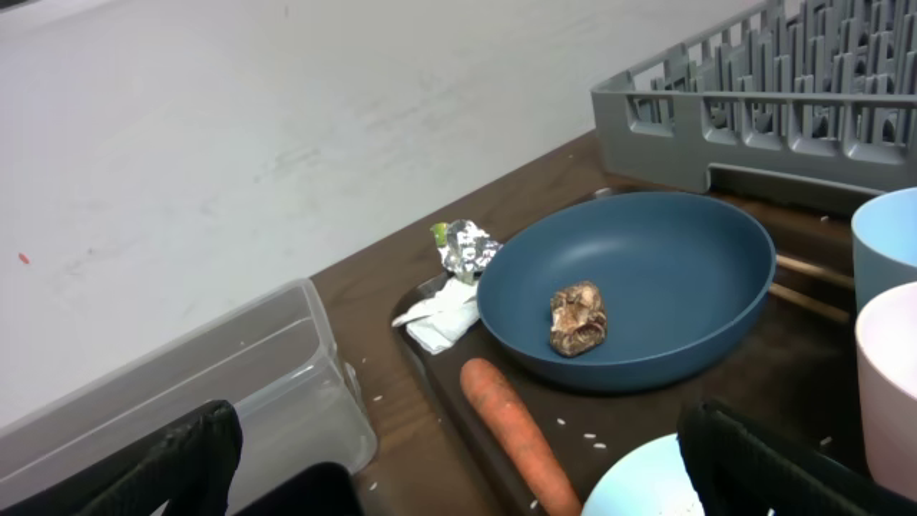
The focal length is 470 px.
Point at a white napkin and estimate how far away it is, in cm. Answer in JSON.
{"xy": [440, 317], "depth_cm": 40.5}
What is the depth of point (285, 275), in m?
0.599
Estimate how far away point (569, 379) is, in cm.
28.6
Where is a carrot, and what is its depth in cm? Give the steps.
Location: (489, 392)
Edges: (505, 450), (538, 427)
Size in pixels = √((538 − 505)² + (450 − 427)²) = 40 px
Physical size ≈ 2.3 cm
Depth = focal length × physical size ÷ size in pixels = 470 × 2.3 ÷ 40 = 27.0 cm
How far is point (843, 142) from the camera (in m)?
0.336
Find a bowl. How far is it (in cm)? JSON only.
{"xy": [669, 250], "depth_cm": 38.0}
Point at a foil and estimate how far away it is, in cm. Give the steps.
Location: (466, 245)
Edges: (444, 265), (476, 225)
Size in pixels = √((476 − 444)² + (265 − 225)²) = 51 px
Physical size ≈ 5.4 cm
Depth = focal length × physical size ÷ size in pixels = 470 × 5.4 ÷ 51 = 49.8 cm
